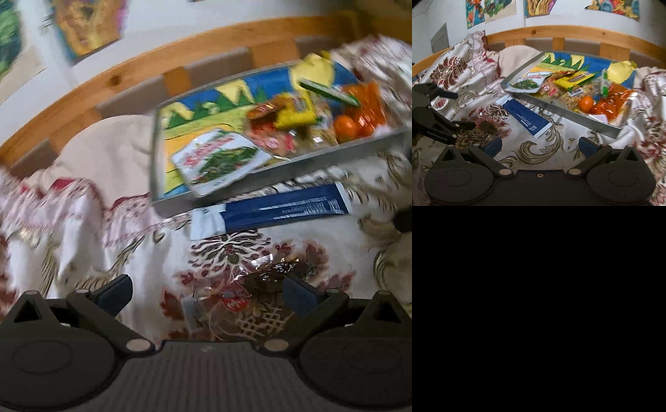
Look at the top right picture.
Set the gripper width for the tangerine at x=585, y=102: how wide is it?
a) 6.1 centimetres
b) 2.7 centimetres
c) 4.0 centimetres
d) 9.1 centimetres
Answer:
b)
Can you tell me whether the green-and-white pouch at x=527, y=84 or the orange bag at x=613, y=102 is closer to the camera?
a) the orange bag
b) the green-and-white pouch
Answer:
a)
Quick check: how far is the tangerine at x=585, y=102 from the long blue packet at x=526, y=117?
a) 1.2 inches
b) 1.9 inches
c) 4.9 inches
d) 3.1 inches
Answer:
c)
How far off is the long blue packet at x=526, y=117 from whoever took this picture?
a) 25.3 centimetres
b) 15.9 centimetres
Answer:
a)
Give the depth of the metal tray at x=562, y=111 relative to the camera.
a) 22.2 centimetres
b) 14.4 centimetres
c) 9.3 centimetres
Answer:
a)
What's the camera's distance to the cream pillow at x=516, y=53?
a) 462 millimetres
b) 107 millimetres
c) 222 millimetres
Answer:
a)
